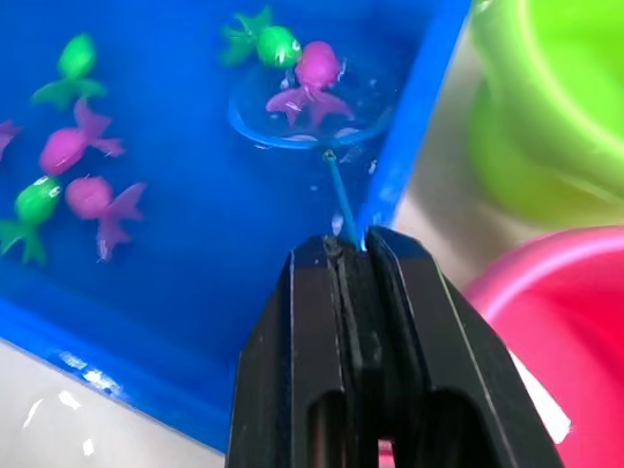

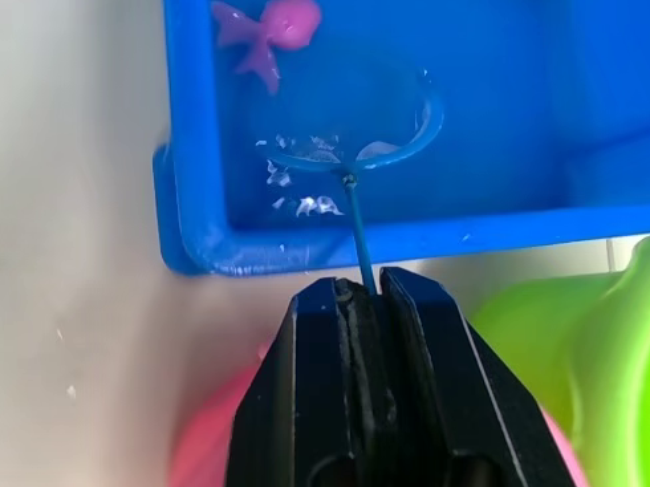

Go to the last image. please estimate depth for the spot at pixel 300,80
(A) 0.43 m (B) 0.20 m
B
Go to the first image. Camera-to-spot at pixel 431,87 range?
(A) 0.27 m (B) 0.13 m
B
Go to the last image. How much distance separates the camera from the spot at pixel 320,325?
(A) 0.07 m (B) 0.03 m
A
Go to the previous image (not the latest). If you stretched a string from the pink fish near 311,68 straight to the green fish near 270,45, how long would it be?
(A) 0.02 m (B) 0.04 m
A
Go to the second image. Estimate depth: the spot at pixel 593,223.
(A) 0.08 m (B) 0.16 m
B
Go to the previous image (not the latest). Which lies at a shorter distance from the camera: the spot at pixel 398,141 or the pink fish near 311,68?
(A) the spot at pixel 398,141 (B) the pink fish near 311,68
A
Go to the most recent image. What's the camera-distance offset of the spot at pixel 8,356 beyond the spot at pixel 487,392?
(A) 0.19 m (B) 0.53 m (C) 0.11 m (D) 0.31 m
C
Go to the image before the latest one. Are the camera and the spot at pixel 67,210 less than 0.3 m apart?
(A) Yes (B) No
A
